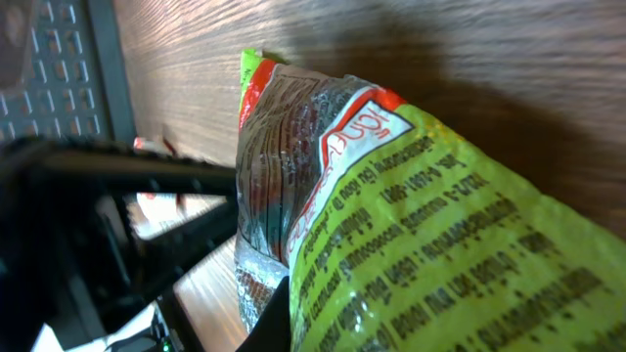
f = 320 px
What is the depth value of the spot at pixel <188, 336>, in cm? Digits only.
42.1
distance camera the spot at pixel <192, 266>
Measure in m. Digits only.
0.125
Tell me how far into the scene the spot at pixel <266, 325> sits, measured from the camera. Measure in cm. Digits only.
6.4
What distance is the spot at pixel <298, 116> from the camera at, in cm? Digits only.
10.0
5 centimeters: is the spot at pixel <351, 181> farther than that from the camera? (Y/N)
Y.
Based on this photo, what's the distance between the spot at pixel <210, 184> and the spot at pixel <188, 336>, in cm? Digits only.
38.9
